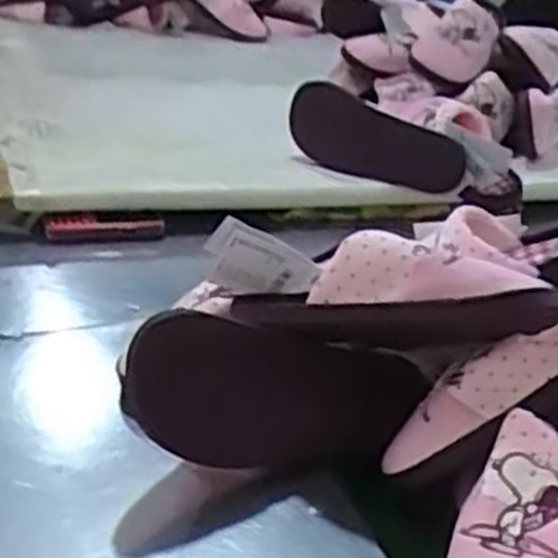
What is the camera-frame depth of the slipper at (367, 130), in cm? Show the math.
Opposite edges: (290, 107), (460, 185)
Actual span parallel to the image plane ~ 24.6 cm
Span in the image = sqrt((460 - 290)**2 + (185 - 107)**2) = 187 px
Focal length ~ 880 px
Distance = focal length * actual span / span in the image = 880 * 24.6 / 187 = 115.8 cm
